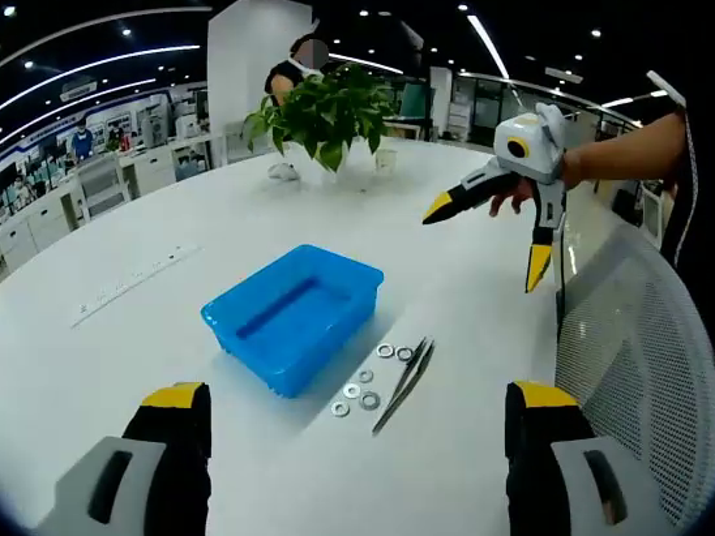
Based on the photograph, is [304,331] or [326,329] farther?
[304,331]

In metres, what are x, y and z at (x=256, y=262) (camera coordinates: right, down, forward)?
(-0.159, -0.008, 0.413)

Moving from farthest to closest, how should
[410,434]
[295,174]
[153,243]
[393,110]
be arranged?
1. [295,174]
2. [393,110]
3. [153,243]
4. [410,434]

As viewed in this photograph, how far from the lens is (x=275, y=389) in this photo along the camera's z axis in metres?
0.221

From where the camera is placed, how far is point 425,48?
61.28 inches

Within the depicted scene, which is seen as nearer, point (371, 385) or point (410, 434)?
point (410, 434)

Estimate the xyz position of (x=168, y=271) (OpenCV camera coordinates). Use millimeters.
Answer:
(-316, 8, 384)

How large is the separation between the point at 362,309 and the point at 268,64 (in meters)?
3.881

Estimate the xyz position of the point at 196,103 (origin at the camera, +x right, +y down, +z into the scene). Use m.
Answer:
(-2.649, -2.687, 3.345)

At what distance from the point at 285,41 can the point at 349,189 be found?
3.717 meters

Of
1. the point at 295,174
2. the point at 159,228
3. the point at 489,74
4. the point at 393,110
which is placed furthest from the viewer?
the point at 489,74

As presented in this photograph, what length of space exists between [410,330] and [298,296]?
146 millimetres

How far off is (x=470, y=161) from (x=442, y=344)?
118.6 cm

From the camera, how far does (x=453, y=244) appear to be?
1.567ft

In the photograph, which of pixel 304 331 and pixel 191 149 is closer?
pixel 304 331

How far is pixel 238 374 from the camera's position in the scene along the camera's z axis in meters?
0.244

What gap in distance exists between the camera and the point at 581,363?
249 mm

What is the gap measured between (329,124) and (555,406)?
0.654 metres

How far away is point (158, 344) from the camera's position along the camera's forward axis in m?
0.259

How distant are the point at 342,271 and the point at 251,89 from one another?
3.592 metres

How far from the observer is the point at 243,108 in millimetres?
2901

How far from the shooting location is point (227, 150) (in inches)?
114.03

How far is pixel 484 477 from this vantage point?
0.515 feet
